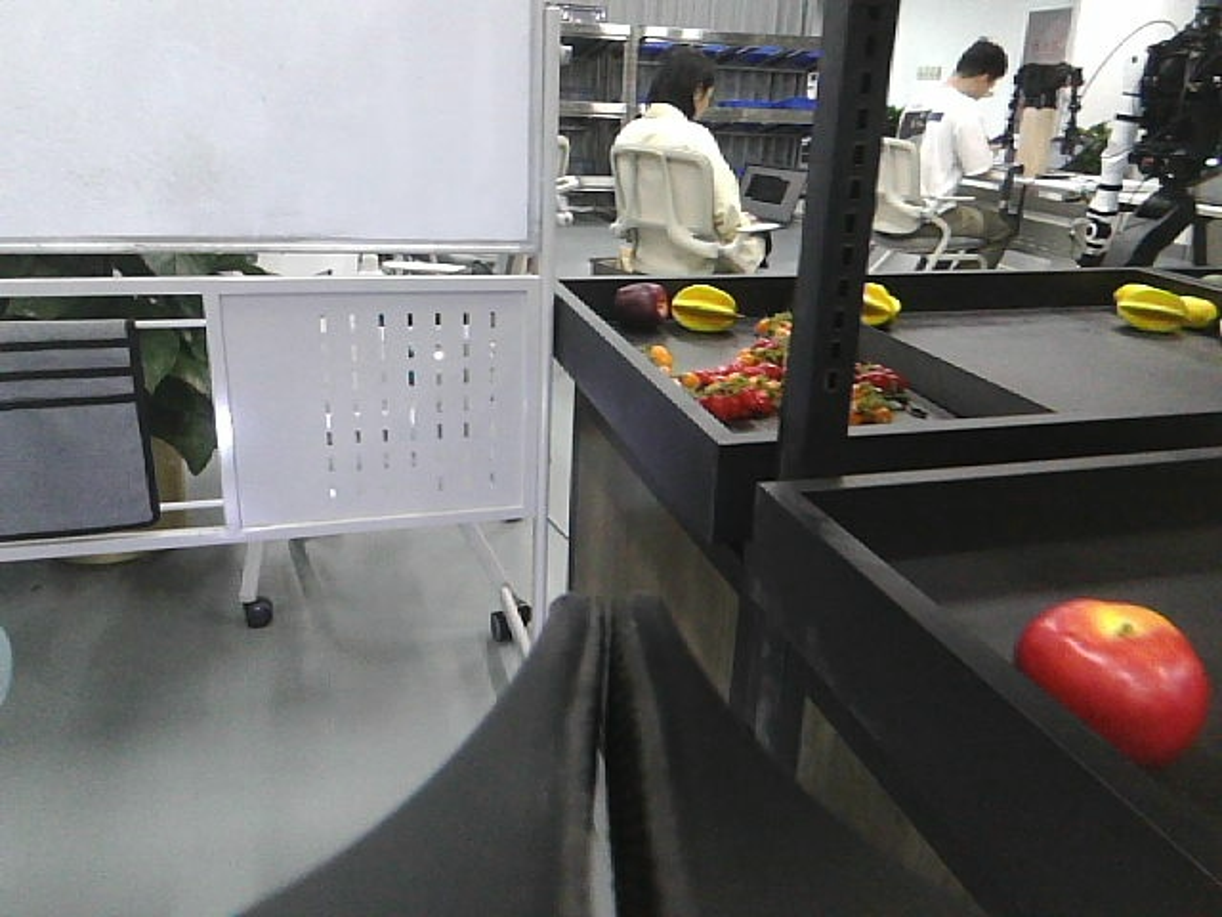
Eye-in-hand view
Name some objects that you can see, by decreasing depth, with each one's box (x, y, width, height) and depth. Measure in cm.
1. red apple: [611, 281, 59, 50]; 155.2 cm
2. white pegboard rack: [0, 275, 550, 340]; 143.0 cm
3. red chili pepper bunch: [680, 361, 105, 61]; 120.2 cm
4. red apple: [1016, 598, 195, 168]; 55.7 cm

